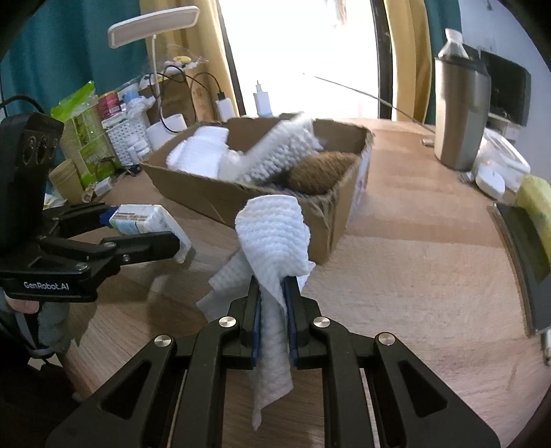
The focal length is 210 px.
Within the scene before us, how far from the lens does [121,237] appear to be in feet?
0.361

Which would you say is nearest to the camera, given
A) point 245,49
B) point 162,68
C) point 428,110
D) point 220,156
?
point 220,156

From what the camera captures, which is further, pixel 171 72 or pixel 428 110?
pixel 428 110

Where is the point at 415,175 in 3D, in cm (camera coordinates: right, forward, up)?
(19.0, 23.1, 6.6)

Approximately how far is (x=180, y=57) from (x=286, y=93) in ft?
3.335

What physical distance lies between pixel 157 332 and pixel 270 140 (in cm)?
19.0

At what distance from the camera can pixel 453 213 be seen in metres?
0.174

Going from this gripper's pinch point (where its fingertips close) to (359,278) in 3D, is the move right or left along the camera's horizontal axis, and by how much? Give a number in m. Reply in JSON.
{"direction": "right", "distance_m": 0.068}

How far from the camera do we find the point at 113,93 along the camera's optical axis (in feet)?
1.030

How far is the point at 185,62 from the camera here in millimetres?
401

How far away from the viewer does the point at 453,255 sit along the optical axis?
0.143 metres

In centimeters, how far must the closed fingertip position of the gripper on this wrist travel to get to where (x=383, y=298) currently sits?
8.5

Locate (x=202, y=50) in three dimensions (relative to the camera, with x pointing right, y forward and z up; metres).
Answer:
(-0.192, 0.413, 0.480)

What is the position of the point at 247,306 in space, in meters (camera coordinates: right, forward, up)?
(-0.011, 0.090, -0.036)

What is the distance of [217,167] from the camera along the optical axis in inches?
8.55

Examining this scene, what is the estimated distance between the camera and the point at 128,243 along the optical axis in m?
0.111

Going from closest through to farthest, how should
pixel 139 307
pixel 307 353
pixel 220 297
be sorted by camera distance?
pixel 307 353 → pixel 220 297 → pixel 139 307

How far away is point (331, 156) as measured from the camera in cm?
16.1

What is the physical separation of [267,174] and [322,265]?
88mm

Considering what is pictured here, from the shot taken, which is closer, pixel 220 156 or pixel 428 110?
pixel 220 156

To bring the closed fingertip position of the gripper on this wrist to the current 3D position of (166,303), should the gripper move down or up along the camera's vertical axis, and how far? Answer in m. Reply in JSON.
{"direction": "down", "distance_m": 0.034}

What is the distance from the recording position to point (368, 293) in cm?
14.4

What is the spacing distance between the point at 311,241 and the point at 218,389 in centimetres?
12.0

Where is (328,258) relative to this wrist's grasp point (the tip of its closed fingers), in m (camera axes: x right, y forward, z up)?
(0.043, 0.035, 0.011)

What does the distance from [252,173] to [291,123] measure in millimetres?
53

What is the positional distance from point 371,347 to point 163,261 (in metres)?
0.205
